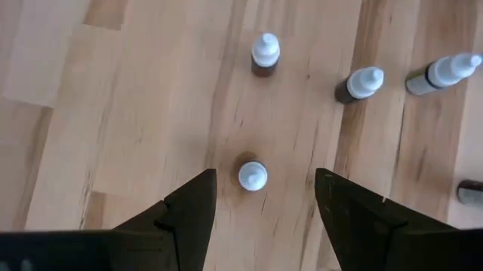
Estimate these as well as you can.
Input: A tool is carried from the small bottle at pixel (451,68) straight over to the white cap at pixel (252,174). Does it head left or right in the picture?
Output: Left
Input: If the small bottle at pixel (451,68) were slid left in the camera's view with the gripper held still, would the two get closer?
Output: Yes
